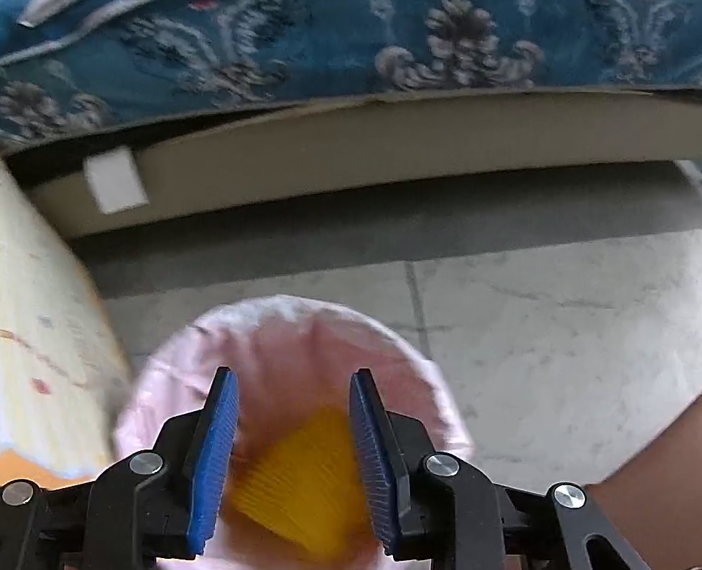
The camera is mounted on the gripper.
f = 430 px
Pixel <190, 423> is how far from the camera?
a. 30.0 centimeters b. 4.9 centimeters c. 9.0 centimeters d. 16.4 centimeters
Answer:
c
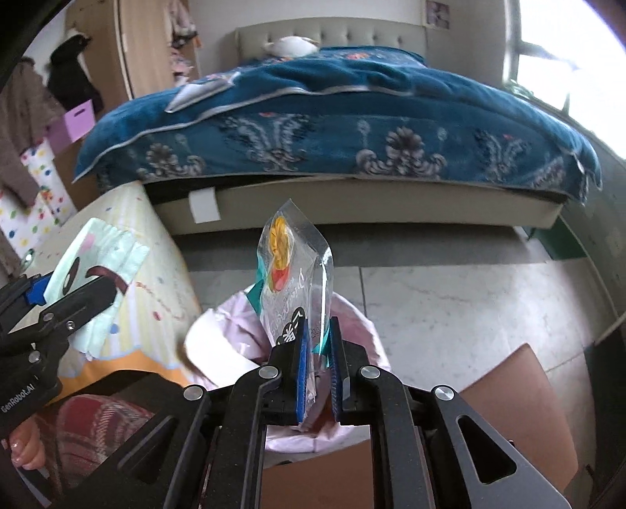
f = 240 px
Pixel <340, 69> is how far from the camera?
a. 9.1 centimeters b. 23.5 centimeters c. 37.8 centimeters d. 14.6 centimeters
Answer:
c
